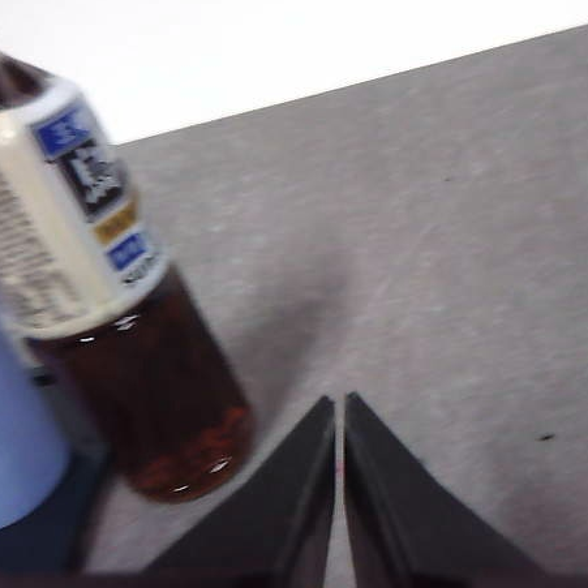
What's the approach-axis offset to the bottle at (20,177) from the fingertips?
Something like 2.7in.

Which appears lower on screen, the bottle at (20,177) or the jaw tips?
In the photo, the jaw tips appear lower than the bottle at (20,177).

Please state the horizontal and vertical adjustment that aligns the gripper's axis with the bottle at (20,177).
Shift 3.7in to the left and 1.4in up.

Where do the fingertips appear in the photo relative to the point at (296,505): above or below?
The fingertips appear above the point at (296,505) in the photo.

